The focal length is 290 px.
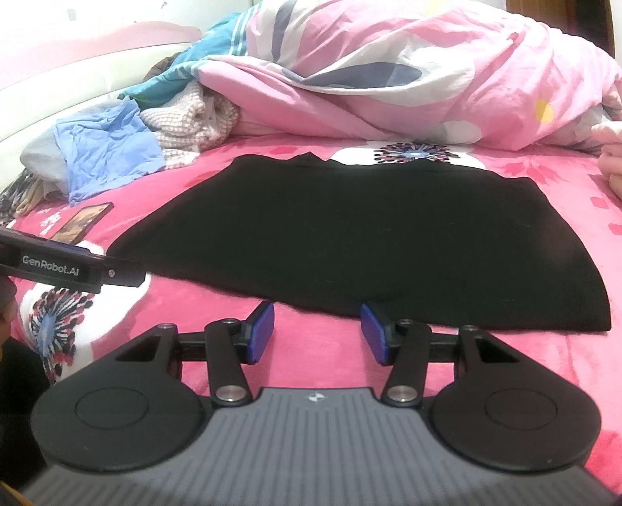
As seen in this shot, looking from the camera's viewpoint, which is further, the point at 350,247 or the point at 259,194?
the point at 259,194

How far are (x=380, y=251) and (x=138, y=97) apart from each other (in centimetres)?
73.1

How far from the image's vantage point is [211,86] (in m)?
0.534

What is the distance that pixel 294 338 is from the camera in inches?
6.29

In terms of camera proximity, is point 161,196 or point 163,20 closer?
point 161,196

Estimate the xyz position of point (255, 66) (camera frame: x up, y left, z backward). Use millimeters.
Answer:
(349, 122, -502)

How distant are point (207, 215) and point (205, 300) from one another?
0.433ft

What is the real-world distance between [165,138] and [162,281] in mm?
459

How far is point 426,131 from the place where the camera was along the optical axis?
0.449 m

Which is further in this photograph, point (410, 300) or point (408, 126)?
point (408, 126)

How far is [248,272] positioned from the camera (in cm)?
21.2

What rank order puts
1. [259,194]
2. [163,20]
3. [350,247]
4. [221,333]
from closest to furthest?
[221,333] < [350,247] < [259,194] < [163,20]

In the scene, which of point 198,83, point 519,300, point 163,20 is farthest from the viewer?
point 163,20

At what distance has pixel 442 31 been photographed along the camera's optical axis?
0.365 meters

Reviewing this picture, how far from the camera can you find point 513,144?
0.419m

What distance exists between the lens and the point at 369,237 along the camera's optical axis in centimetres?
23.6

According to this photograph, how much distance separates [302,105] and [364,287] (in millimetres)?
409

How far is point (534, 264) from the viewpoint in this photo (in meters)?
0.177

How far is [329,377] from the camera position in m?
0.136

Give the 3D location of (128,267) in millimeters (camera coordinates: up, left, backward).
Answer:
(-19, 126, -163)

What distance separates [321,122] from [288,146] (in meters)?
0.078

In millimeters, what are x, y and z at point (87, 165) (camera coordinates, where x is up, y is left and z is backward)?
(157, 490, -458)

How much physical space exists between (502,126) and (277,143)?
0.428 m
